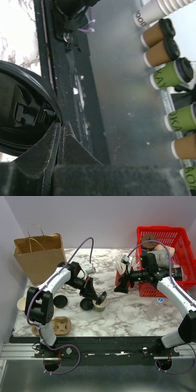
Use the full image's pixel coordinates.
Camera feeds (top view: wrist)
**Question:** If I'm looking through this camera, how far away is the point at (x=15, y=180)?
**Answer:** Approx. 37 mm.

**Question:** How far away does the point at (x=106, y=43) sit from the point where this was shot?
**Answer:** Approx. 642 mm.

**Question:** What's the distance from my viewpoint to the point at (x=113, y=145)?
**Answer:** Approx. 508 mm.

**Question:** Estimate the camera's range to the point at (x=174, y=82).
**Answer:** Approx. 749 mm.

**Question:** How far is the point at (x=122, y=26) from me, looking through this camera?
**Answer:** Approx. 769 mm.

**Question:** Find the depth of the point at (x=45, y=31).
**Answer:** Approx. 474 mm.

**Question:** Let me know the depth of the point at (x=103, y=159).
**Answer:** Approx. 465 mm.

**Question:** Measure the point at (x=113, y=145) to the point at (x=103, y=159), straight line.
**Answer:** Approx. 55 mm.

